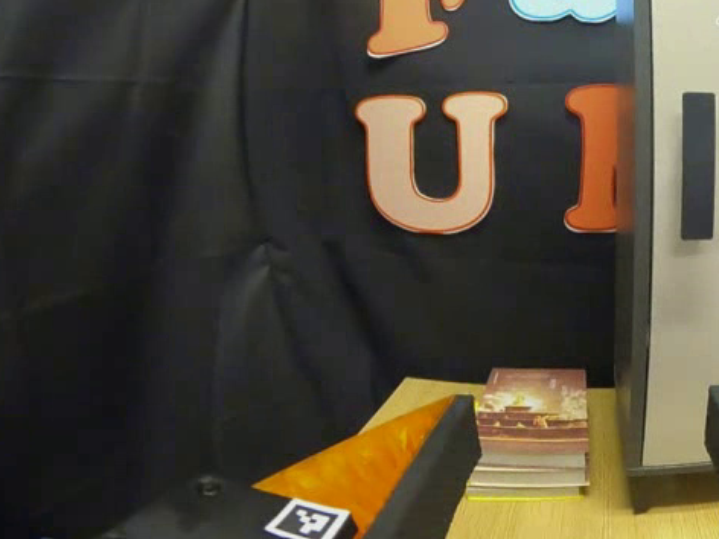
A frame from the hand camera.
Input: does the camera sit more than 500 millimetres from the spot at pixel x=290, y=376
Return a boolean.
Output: true
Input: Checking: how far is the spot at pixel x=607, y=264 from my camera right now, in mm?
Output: It's about 850 millimetres away.
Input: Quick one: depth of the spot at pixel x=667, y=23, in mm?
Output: Maybe 315 millimetres.
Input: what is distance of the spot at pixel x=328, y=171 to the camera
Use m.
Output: Roughly 1.101 metres from the viewpoint.
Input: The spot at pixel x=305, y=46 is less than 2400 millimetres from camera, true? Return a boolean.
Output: true
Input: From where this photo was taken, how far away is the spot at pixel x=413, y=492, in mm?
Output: About 108 millimetres.
